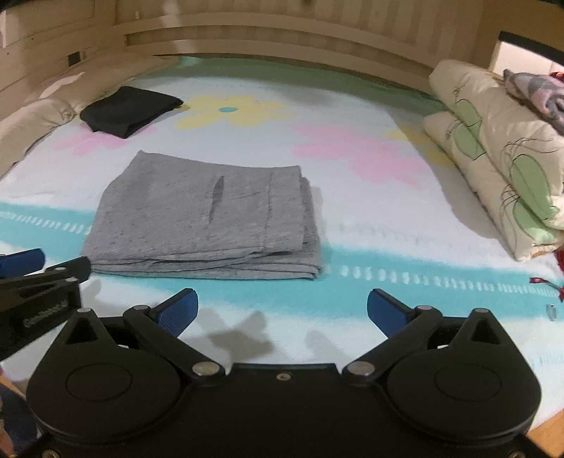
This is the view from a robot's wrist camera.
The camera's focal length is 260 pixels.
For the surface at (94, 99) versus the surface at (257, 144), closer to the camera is the surface at (257, 144).
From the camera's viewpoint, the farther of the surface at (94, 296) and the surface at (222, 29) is the surface at (222, 29).
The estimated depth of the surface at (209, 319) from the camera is 24.3 cm.
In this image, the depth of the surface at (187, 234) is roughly 25.8 cm.
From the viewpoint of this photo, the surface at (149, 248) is 24.0 cm away.
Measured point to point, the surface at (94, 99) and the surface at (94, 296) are 80.8 cm apart.
